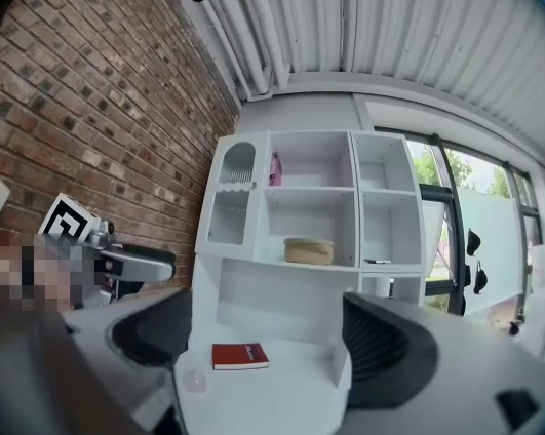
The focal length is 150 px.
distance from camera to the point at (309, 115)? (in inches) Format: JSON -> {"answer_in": 44.0}
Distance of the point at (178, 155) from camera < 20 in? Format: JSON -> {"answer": false}
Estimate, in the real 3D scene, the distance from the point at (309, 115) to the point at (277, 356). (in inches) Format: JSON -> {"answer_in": 65.4}
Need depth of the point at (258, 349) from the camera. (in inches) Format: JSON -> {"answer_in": 25.2}
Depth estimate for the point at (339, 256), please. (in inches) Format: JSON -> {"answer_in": 30.1}
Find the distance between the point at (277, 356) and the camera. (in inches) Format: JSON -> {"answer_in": 25.7}
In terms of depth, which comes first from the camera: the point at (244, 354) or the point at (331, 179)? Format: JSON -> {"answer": "point at (244, 354)"}
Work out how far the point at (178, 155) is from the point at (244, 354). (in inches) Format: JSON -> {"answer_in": 40.2}
